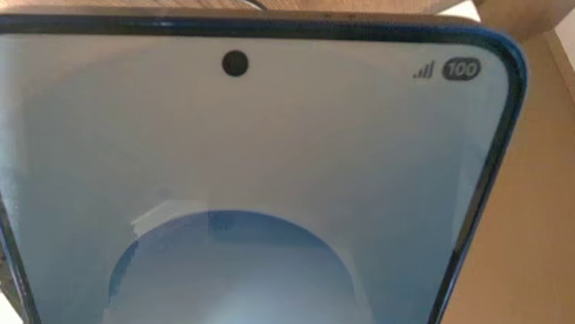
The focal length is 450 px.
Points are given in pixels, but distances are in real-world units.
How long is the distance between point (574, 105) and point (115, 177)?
0.968m

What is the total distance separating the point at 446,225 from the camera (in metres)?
0.076

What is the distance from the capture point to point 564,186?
2.790 ft

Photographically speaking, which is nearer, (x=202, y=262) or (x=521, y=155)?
(x=202, y=262)

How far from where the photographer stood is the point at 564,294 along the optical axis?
83.3 cm

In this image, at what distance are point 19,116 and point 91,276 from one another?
0.030 metres

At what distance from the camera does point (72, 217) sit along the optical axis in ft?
0.224

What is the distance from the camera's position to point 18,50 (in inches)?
2.24

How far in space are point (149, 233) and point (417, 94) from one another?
1.81 inches

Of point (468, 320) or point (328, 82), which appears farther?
point (468, 320)

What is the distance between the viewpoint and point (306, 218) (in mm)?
73

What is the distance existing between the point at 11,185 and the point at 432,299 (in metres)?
0.074

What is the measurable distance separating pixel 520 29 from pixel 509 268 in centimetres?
41.9

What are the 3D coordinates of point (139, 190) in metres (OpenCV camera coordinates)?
(-0.023, 0.005, 0.068)

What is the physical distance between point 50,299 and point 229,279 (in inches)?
1.27

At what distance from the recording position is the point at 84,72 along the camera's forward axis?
59 mm

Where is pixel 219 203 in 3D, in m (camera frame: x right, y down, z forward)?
(-0.011, 0.007, 0.070)

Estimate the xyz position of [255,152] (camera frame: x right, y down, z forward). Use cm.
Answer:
(-0.5, -0.1, 6.7)

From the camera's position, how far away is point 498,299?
0.854 m

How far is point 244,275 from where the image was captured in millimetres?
77

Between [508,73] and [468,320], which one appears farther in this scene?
[468,320]
